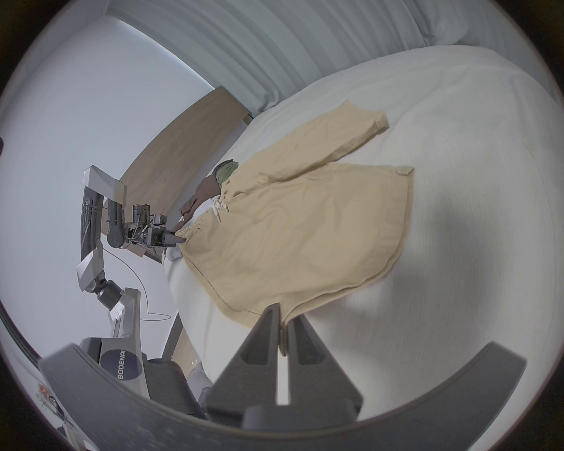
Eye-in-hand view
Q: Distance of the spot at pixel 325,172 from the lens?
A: Approx. 22.6 cm.
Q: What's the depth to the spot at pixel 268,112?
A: Approx. 103.2 cm.
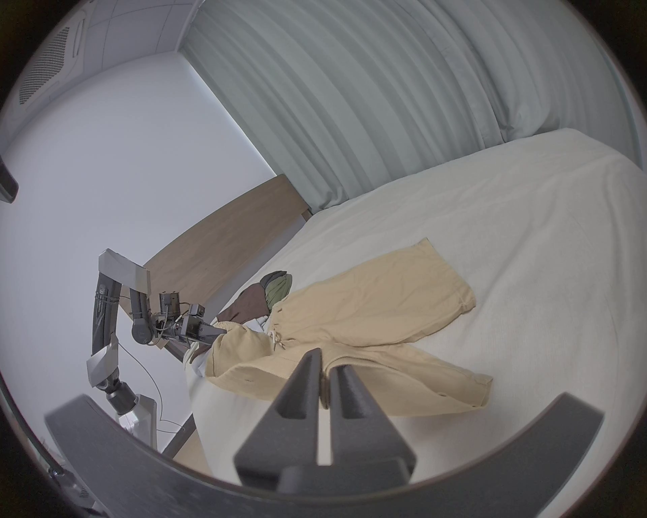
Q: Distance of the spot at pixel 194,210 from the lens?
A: Approx. 97.8 cm.
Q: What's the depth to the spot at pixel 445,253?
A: Approx. 31.9 cm.
